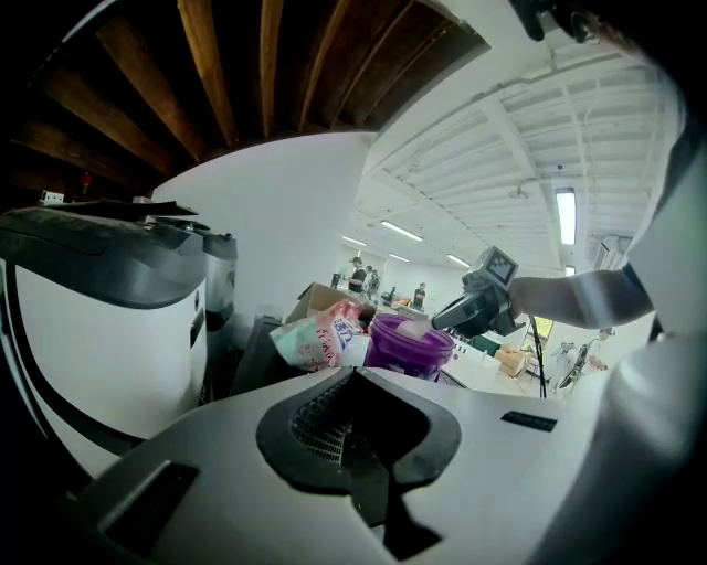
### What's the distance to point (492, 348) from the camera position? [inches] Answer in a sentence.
The distance from the camera to point (492, 348) is 128.7 inches.

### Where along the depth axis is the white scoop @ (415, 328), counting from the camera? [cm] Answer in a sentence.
Measured from the camera, the white scoop @ (415, 328) is 29.8 centimeters away.

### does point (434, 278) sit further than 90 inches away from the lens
Yes.

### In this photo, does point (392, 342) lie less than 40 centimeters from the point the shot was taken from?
Yes.

